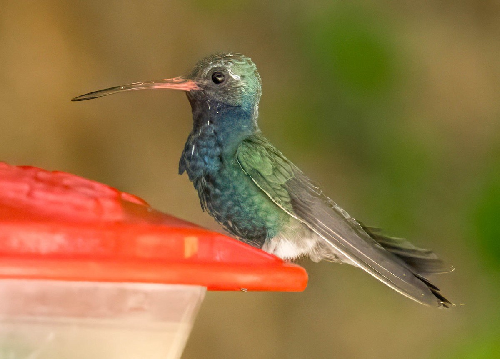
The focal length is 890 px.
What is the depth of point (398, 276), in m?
0.147
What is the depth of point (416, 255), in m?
0.158
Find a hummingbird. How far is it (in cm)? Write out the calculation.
Location: (275, 185)
Edge pixels: (134, 83), (449, 305)
Span in pixels = sqrt((449 - 134)^2 + (305 - 83)^2) = 385 px
Physical span ≈ 6.9 cm
Distance from the camera = focal length * physical span / span in pixels = 890 * 6.9 / 385 = 16.0 cm
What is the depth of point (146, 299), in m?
0.118
